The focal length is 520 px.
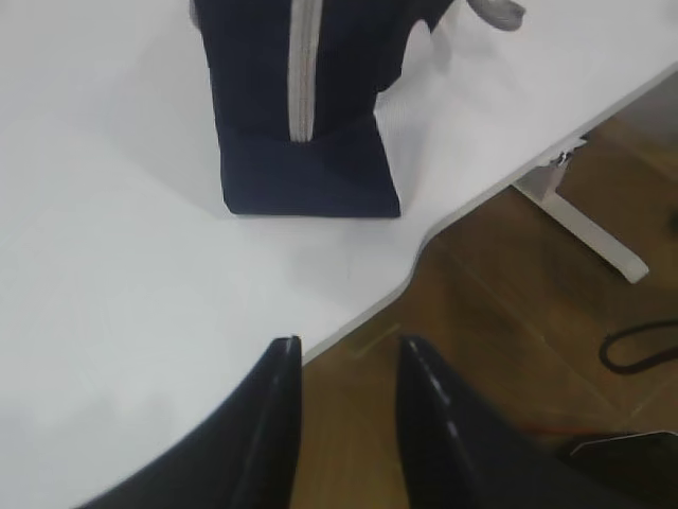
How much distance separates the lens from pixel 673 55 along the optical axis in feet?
1.666

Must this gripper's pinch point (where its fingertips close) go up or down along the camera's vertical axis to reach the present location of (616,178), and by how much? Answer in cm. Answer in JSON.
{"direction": "up", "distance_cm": 18.8}

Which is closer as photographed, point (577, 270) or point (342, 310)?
point (342, 310)

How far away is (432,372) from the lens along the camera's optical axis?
0.098 meters

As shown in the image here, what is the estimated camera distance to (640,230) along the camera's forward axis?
1.320m

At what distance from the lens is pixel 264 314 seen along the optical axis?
1.253ft

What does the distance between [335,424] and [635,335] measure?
68.4 centimetres

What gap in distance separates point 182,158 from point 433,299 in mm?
880

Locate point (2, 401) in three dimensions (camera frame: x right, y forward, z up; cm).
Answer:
(-23.3, 36.4, -11.4)

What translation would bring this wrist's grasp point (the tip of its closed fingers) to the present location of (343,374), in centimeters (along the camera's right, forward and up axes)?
(0.8, 104.0, -27.5)

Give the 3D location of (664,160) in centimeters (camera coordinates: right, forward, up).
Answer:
(88.9, 143.6, 20.8)

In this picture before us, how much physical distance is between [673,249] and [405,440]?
142.0cm

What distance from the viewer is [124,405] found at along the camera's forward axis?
0.356 m

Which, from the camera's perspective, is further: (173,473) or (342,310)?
(342,310)

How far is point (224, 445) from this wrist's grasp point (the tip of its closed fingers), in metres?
0.050

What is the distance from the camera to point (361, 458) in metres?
1.062

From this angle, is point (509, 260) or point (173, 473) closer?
point (173, 473)

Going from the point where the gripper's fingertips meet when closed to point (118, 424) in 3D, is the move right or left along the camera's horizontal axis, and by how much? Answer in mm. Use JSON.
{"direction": "left", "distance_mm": 149}

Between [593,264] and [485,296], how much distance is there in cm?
27.9

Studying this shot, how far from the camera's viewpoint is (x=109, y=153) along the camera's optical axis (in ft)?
1.614

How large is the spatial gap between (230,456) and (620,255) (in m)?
1.387

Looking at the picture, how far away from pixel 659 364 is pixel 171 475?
127.8 centimetres

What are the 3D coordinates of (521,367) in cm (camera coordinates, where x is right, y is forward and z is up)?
(39.5, 113.4, -28.2)

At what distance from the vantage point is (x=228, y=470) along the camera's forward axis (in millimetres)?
68

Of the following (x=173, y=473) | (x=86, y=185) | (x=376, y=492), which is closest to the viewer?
(x=173, y=473)

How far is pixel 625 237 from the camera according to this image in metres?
1.311

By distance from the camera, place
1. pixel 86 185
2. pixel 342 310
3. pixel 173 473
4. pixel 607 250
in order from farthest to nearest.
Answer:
pixel 607 250, pixel 86 185, pixel 342 310, pixel 173 473
